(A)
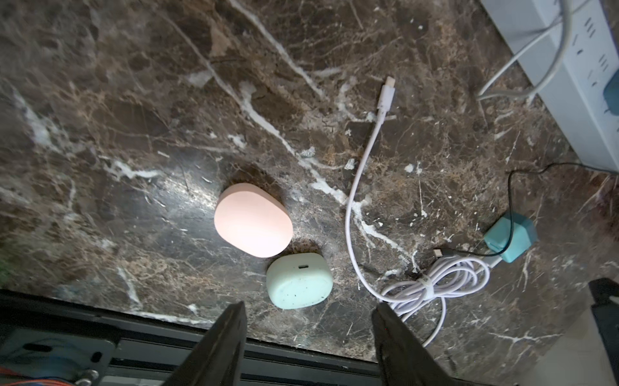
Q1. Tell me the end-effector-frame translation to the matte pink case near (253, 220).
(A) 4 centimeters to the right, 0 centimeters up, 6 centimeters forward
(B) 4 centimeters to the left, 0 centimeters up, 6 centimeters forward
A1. B

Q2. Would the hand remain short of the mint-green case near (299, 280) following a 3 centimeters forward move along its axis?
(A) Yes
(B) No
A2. A

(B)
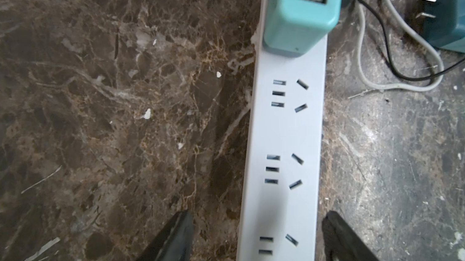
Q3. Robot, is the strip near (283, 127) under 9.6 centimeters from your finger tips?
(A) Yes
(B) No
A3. A

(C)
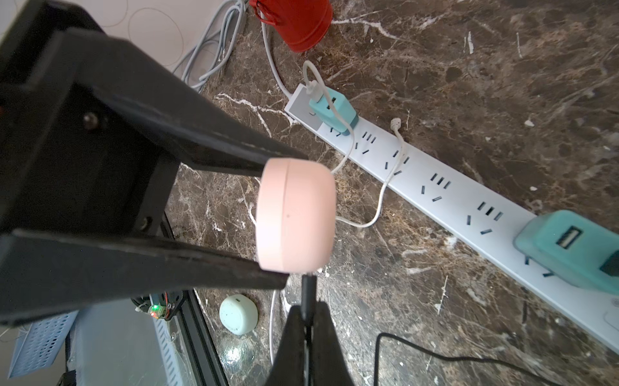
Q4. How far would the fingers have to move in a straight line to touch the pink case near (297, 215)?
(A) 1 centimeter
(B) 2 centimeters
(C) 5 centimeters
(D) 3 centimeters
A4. C

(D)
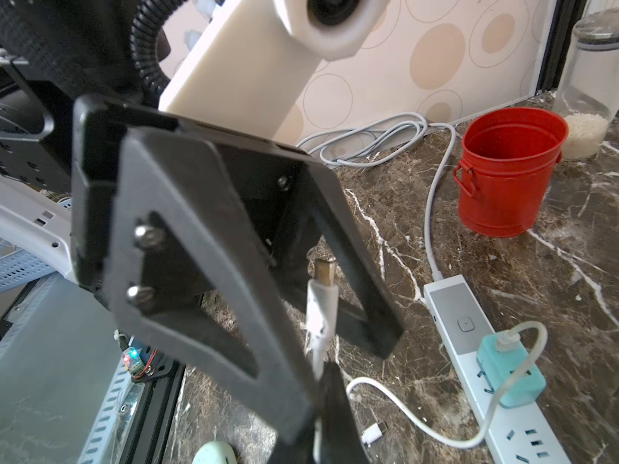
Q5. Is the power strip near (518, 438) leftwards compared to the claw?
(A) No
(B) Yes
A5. A

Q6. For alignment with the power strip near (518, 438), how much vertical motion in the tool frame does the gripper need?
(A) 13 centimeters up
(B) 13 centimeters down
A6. B

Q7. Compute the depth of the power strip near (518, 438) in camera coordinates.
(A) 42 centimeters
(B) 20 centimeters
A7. B

